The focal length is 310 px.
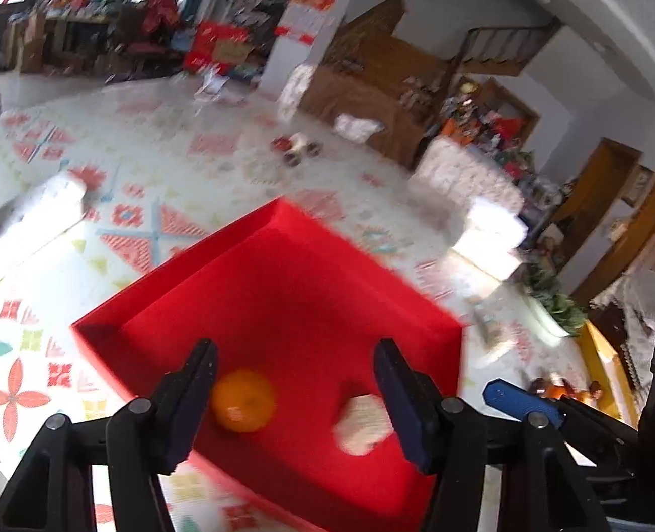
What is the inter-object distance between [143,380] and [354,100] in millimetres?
959

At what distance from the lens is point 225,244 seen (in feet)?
0.821

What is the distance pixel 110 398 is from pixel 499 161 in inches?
126.51

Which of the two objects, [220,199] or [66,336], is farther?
[220,199]

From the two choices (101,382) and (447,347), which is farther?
(447,347)

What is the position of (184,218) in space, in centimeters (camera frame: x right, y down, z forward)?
(-13.5, -4.5, 27.0)

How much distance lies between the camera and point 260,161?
42.5cm

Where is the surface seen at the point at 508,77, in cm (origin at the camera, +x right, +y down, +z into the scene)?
(285.7, -283.3, 348.3)

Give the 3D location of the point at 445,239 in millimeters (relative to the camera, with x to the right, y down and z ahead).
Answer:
(216, -47, 533)

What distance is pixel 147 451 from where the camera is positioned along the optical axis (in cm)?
6.0

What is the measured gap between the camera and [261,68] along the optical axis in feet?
7.567

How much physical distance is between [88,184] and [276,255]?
0.696ft

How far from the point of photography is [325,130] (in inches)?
27.67

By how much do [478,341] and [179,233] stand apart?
0.359 metres

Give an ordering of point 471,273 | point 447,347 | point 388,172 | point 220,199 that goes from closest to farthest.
1. point 447,347
2. point 220,199
3. point 471,273
4. point 388,172

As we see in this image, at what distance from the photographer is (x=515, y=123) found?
2514mm

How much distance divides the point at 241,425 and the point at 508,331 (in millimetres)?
336

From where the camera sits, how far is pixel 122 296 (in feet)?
0.502

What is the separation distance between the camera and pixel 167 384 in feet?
0.289

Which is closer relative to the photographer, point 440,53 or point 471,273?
point 471,273

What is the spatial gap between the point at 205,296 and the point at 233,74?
263.8 cm

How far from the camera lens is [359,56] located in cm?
335.5

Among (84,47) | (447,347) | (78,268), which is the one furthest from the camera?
(84,47)
